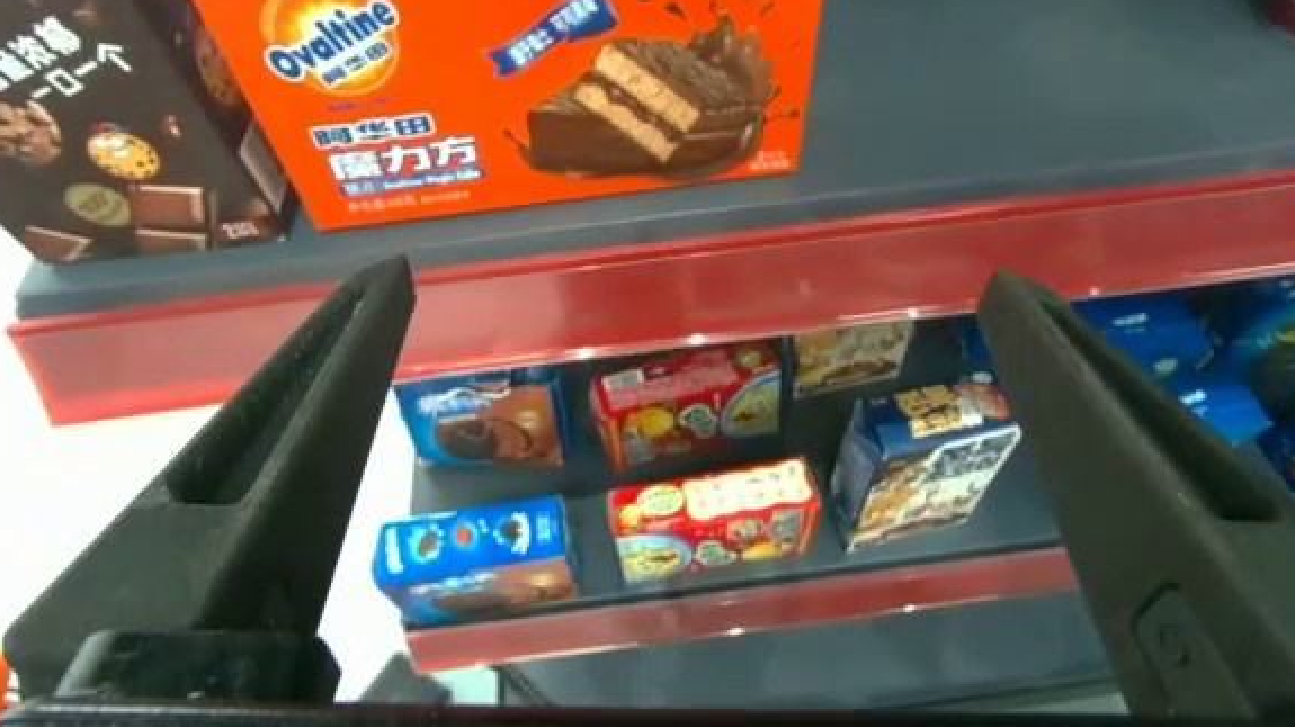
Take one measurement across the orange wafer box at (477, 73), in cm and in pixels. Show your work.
Real span ≈ 16.7 cm
Endpoints: (235, 73), (811, 73)
Span in pixels = 811 - 235 = 576 px
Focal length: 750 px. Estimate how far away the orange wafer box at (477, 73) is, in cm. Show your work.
Depth = focal length × real span / span in pixels = 750 × 16.7 / 576 = 21.7 cm
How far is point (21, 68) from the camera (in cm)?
19.7
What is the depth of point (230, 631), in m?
0.07
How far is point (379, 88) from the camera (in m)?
0.21
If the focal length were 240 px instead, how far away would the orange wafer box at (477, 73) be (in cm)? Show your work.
Depth = focal length × real span / span in pixels = 240 × 16.7 / 576 = 7.0 cm
